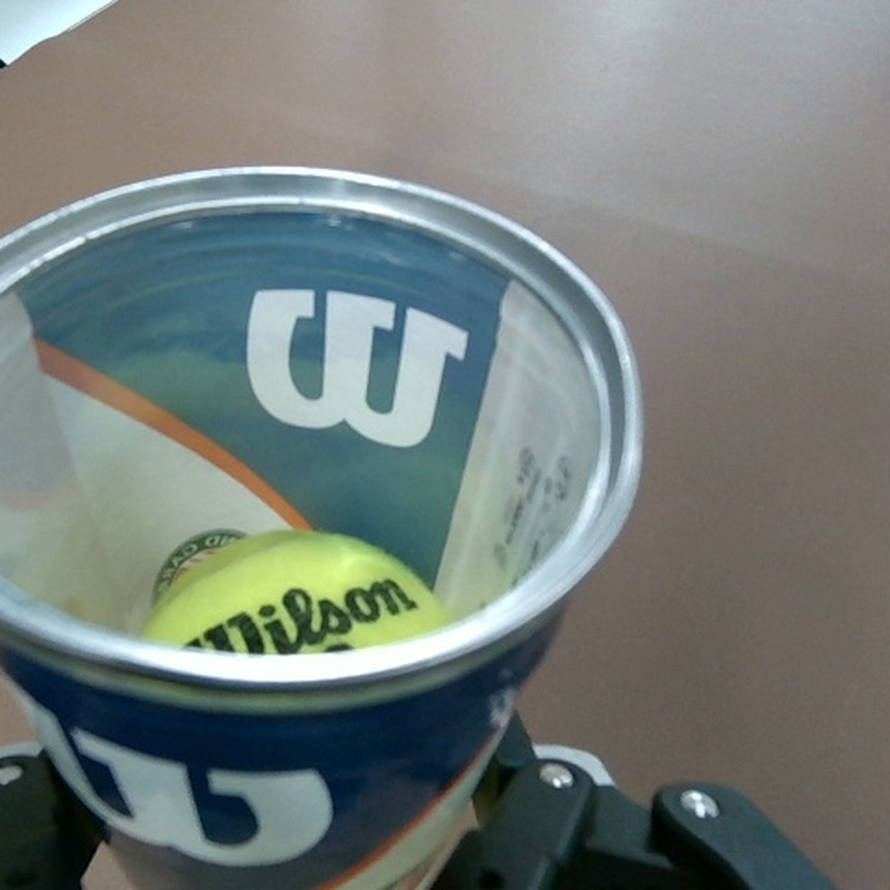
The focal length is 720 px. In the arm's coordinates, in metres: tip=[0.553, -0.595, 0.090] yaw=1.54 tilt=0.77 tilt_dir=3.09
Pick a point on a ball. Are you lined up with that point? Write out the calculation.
Ball: at (295, 603)
Going straight down, the gripper lands at: (301, 724)
Gap right in the image ≈ 0.001 m
Gap up in the image ≈ 0.011 m
Image right, in the arm's axes = (cos(yaw), sin(yaw)) = (cos(1.54), sin(1.54)) = (0.031, 1.000)
Image up, in the arm's axes = (-sin(yaw), cos(yaw)) = (-1.000, 0.031)
Move = gap right × image right + gap up × image up = 0.001 × (0.031, 1.000) + 0.011 × (-1.000, 0.031) = (-0.011, 0.001) m
Goal = tip + move = (0.553, -0.595) + (-0.011, 0.001) = (0.542, -0.594) m
Distance to move = √((-0.011)² + 0.001²) = 0.011 m
Lined up (within 0.02 m)? 0.011 < 0.02, so yes
